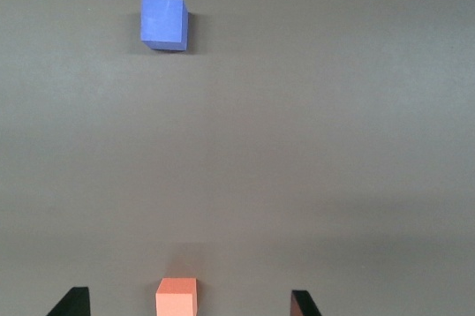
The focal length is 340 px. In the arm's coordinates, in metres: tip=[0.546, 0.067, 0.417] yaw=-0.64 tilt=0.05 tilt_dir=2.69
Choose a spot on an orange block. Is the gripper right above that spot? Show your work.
Orange block: at (177, 298)
Going straight down, the gripper lands at: (219, 176)
Gap right in the image ≈ -0.068 m
Gap up in the image ≈ -0.192 m
Image right, in the arm's axes = (cos(yaw), sin(yaw)) = (cos(-0.64), sin(-0.64)) = (0.802, -0.597)
Image up, in the arm's axes = (-sin(yaw), cos(yaw)) = (0.597, 0.802)
Move = gap right × image right + gap up × image up = -0.068 × (0.802, -0.597) + (-0.192) × (0.597, 0.802) = (-0.169, -0.113) m
Target = tip + move = (0.546, 0.067) + (-0.169, -0.113) = (0.377, -0.046) m
Distance to move = √((-0.169)² + (-0.113)²) = 0.203 m
Lined up (within 0.02 m)? 0.203 ≥ 0.02, so no
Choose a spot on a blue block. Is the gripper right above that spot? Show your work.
Blue block: at (163, 15)
Going straight down, the gripper lands at: (219, 176)
Gap right in the image ≈ -0.074 m
Gap up in the image ≈ 0.239 m
Image right, in the arm's axes = (cos(yaw), sin(yaw)) = (cos(-0.64), sin(-0.64)) = (0.802, -0.597)
Image up, in the arm's axes = (-sin(yaw), cos(yaw)) = (0.597, 0.802)
Move = gap right × image right + gap up × image up = -0.074 × (0.802, -0.597) + 0.239 × (0.597, 0.802) = (0.083, 0.236) m
Target = tip + move = (0.546, 0.067) + (0.083, 0.236) = (0.629, 0.303) m
Distance to move = √(0.083² + 0.236²) = 0.250 m
Lined up (within 0.02 m)? 0.250 ≥ 0.02, so no
